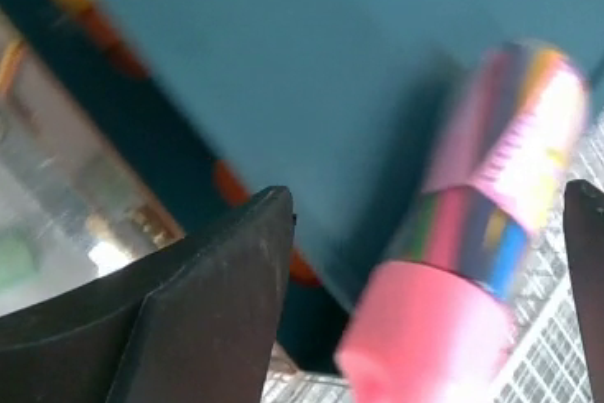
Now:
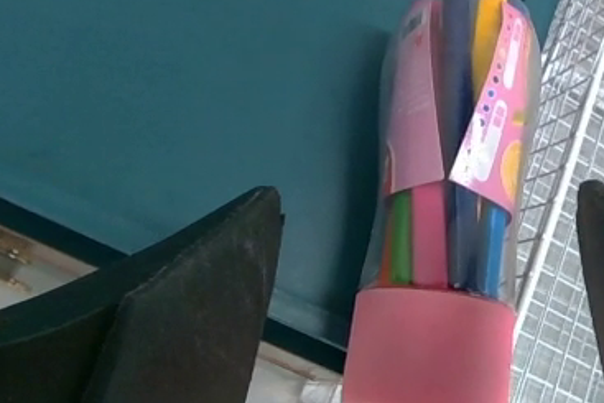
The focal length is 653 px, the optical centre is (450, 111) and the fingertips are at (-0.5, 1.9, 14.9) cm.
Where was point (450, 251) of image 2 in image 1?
[465, 245]
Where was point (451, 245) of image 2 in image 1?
[468, 241]
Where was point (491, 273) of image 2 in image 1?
[497, 278]
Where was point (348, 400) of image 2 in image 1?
[345, 350]
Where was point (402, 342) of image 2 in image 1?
[404, 309]
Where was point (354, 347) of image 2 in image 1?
[362, 307]
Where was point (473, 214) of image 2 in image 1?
[493, 224]
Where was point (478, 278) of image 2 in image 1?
[484, 274]
